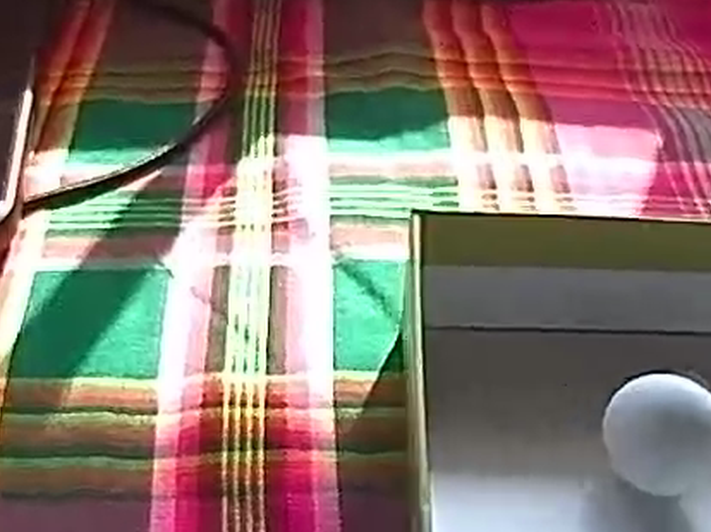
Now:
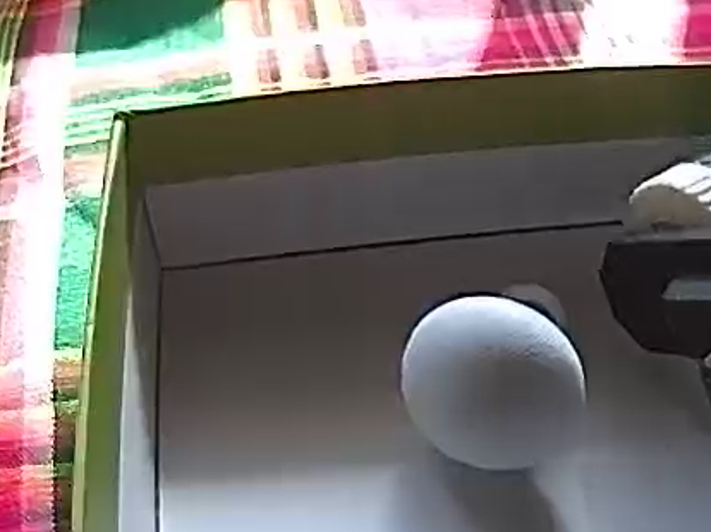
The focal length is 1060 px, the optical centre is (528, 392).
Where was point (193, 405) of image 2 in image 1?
[445, 425]
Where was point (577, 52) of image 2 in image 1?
out of view
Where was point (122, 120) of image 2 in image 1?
[421, 212]
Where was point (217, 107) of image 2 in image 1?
[490, 214]
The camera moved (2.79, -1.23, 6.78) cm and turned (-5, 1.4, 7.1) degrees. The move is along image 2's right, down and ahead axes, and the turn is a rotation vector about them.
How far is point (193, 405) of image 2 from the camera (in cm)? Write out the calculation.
Same point in image 1: (445, 425)
Lens distortion: too large to triangulate
Depth by eye ≈ 15.9 cm
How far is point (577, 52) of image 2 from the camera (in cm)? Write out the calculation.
Same point in image 1: out of view, so can't triangulate
Depth by eye ≈ 22.8 cm
